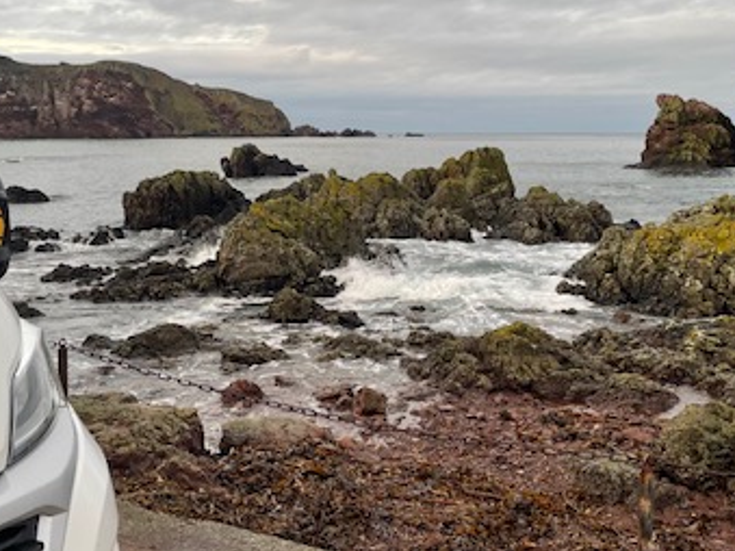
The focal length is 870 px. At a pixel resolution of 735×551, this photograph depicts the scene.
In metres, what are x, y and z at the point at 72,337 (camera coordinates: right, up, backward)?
(-6.97, -1.45, -20.42)

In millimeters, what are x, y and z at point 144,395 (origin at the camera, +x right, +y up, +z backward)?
(-3959, -2120, -15381)

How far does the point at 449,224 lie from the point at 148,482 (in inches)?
1149

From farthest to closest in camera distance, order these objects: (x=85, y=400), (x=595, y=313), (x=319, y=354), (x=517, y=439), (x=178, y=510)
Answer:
(x=595, y=313)
(x=319, y=354)
(x=517, y=439)
(x=85, y=400)
(x=178, y=510)

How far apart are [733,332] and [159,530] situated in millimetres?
15304

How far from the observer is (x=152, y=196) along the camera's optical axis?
42391 mm

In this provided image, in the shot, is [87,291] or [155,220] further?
[155,220]

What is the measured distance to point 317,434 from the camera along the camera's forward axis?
37.4 ft

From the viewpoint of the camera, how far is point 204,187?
1719 inches

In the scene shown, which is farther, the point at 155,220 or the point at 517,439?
the point at 155,220

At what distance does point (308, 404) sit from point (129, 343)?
233 inches

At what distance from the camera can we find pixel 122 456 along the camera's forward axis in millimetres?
8231

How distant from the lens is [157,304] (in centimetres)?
2465

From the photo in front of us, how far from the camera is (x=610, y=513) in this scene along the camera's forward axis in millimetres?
9361

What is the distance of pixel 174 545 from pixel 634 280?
67.6 feet

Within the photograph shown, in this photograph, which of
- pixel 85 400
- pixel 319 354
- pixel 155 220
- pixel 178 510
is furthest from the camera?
pixel 155 220

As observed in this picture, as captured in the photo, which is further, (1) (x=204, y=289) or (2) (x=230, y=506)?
(1) (x=204, y=289)

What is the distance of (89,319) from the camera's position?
2277cm

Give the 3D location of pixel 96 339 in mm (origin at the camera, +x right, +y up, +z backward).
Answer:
(-6069, -1420, -19354)

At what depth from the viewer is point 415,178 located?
44811 mm

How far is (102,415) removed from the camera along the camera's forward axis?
30.6 feet

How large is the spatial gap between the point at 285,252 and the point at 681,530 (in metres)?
19.1

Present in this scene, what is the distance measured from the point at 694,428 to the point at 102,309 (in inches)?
701
